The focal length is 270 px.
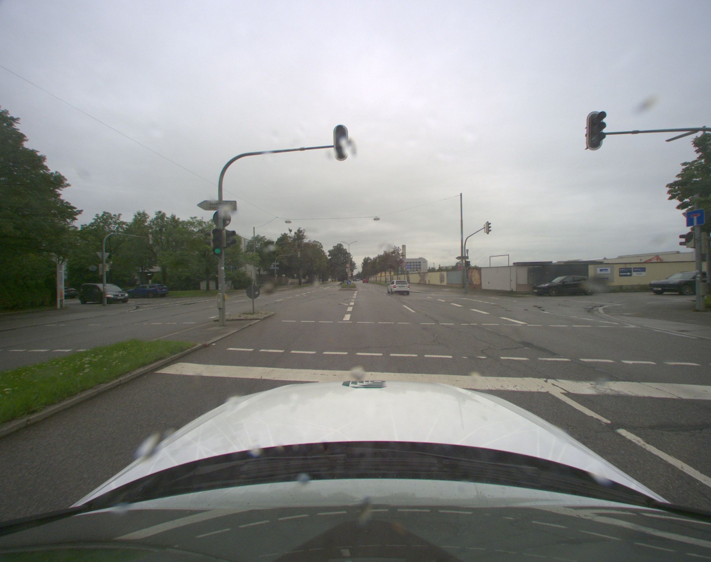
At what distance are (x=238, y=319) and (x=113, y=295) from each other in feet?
71.2

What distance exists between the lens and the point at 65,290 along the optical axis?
1776 cm

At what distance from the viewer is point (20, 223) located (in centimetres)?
1318

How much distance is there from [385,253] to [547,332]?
45936 millimetres

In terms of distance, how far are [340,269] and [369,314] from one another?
193ft

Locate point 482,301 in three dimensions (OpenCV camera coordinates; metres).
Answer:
(7.99, 1.42, 17.49)

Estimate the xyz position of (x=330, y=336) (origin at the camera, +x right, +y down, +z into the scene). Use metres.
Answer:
(-0.80, 1.50, 7.06)

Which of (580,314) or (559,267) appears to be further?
(559,267)

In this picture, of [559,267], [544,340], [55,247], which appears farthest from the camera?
[559,267]

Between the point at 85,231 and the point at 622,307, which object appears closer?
the point at 622,307

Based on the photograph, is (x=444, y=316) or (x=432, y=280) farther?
(x=432, y=280)

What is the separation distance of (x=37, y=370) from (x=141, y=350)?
4.18 feet

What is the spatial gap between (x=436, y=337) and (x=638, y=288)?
29794 millimetres

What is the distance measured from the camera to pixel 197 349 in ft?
18.9

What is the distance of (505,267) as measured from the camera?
2500 centimetres

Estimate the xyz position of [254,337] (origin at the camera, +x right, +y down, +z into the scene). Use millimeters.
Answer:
(-2823, 1528, 7127)

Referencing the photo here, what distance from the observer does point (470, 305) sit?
49.4 feet

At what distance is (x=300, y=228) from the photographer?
202 feet

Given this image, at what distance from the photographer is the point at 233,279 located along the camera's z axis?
47.4 meters

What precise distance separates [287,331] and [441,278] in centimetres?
3557

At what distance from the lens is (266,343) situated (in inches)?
249

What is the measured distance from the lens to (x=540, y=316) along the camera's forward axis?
34.7 ft

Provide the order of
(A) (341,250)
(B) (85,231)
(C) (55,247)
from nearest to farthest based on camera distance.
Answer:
(C) (55,247)
(B) (85,231)
(A) (341,250)
